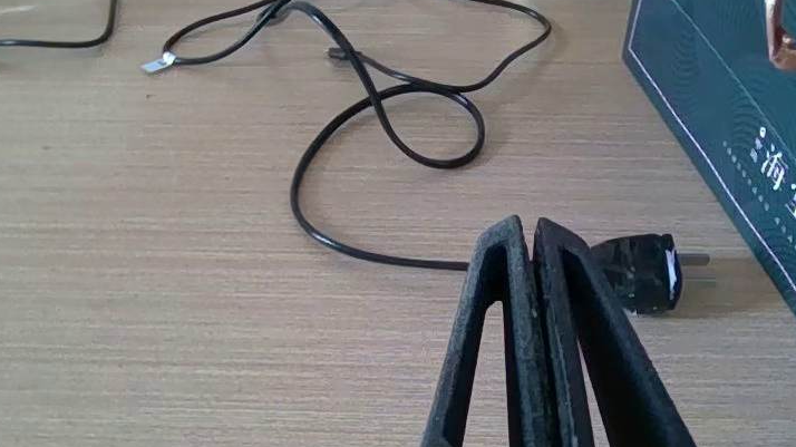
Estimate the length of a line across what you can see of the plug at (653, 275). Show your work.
Real size ≈ 3.1 cm
Edges: (647, 234), (660, 312)
Apparent size = sqrt((660 - 647)^2 + (312 - 234)^2) = 79 px
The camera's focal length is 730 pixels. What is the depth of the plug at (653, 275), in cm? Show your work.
Depth = focal length * real size / apparent size = 730 * 3.1 / 79 = 28.6 cm
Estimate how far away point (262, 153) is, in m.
0.357
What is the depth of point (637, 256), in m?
0.284
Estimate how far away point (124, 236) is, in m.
0.318
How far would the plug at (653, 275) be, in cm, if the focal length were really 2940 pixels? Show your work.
Depth = focal length * real size / apparent size = 2940 * 3.1 / 79 = 115.4 cm
